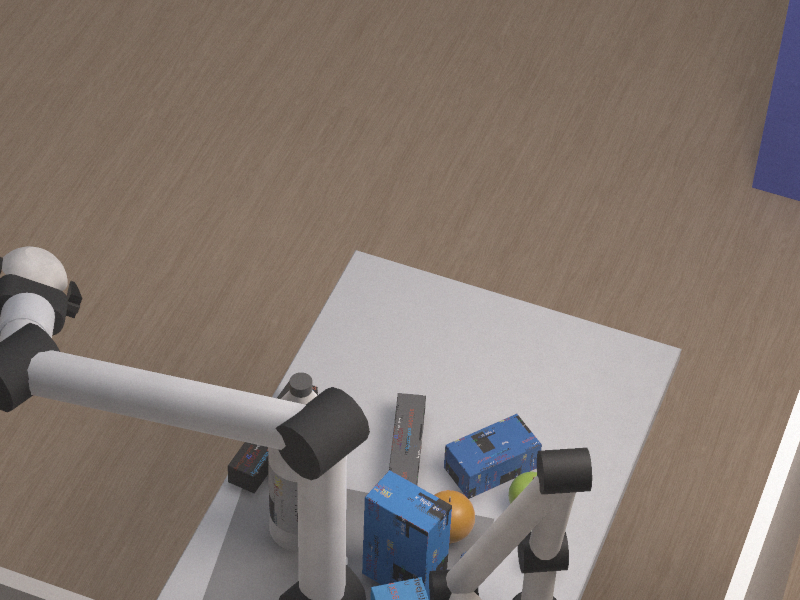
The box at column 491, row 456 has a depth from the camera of 3.24 m.
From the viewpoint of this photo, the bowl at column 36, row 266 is 3.06 m away.
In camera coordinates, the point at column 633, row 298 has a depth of 4.39 m.
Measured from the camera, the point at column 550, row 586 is 3.02 m away.
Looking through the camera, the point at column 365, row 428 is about 2.75 m away.
